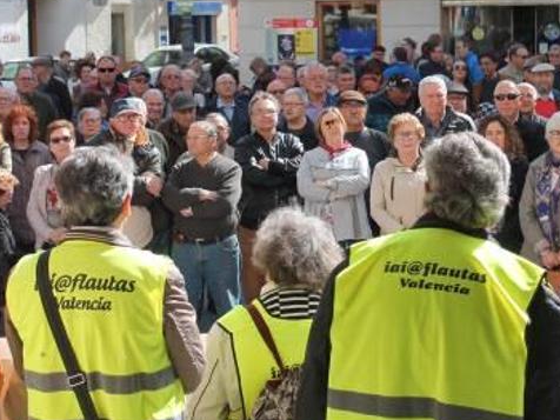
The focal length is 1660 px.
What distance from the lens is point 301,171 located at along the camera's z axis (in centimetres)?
1100

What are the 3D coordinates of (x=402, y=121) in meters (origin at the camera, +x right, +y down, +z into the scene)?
(0.77, -0.55, 10.30)

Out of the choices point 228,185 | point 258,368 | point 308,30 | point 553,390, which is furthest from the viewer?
point 308,30

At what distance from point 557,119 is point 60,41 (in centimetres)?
3084

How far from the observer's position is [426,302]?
4359 mm

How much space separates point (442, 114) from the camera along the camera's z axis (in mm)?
11370

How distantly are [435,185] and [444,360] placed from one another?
49 cm

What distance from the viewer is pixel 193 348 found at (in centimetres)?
538

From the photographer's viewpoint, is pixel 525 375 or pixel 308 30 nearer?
pixel 525 375

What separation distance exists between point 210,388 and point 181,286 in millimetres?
350

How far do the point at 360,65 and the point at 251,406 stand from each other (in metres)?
14.0

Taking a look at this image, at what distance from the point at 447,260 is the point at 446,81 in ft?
29.4

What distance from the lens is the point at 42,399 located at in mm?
5397

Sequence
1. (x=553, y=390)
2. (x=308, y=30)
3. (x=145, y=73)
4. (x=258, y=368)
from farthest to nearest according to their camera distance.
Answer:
(x=308, y=30)
(x=145, y=73)
(x=258, y=368)
(x=553, y=390)

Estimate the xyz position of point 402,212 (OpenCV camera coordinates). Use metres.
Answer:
(0.77, 0.01, 10.31)

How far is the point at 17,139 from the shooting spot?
1191 cm

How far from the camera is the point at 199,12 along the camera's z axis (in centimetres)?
4399

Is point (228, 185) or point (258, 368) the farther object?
point (228, 185)

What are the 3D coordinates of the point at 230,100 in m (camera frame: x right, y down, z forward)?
(-0.46, -1.01, 15.27)

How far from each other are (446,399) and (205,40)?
41350 millimetres

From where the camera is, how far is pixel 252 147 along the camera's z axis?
11456 mm

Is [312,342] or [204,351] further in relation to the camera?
[204,351]

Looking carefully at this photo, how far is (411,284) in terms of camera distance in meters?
4.38
